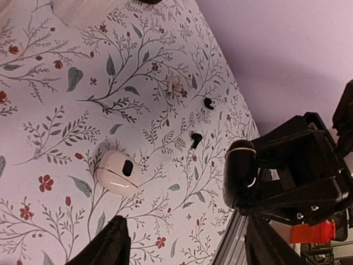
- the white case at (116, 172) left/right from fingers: left by 75 mm
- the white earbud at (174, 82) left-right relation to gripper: left
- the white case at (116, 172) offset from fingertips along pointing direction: 113 mm
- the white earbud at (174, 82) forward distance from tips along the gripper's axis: 304 mm
